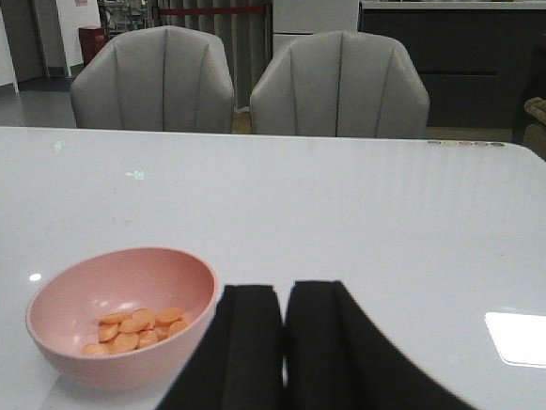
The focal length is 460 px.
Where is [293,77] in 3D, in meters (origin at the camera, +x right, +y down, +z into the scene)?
(0.056, -0.346, 1.250)

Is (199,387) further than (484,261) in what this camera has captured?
No

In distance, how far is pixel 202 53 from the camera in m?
1.301

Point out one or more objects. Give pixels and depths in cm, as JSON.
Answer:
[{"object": "ham", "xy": [139, 327], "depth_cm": 37.8}, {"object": "bowl", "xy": [121, 314], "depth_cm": 39.1}]

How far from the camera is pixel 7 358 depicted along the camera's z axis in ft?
1.203

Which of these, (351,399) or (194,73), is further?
(194,73)

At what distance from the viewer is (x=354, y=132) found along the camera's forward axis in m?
1.265

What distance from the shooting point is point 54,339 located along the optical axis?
347mm

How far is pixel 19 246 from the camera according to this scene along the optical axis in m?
0.520

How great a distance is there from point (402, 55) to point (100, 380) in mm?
1112

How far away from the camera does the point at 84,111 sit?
1293mm

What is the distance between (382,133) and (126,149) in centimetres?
68.3

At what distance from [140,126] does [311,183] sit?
0.855 meters

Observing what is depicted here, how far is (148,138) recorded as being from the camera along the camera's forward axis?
0.885 meters

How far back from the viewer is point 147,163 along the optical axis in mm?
767

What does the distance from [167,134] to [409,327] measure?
2.144 feet

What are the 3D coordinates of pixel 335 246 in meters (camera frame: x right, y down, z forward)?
(0.070, 0.047, 0.523)

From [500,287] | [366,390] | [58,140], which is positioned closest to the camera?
[366,390]
